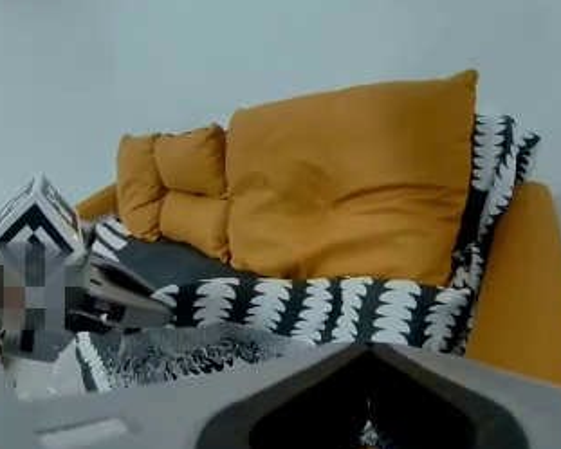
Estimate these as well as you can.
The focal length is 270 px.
1. Seen from the camera, which is farther off, point (266,62) or point (401,148)?
Point (266,62).
2. How far away from the viewer does point (540,244) sit, in cm?
23 cm.
3. Let me know the depth of point (397,91). In cm, please.
32 cm.
4. How much distance separates the camera from point (484,307), in cm?
23 cm.
5. Give the depth of point (426,125) relative to the camera. In cm, please.
29 cm.
6. Quick check: how far is point (484,307) from point (426,125), in cm?
23 cm.
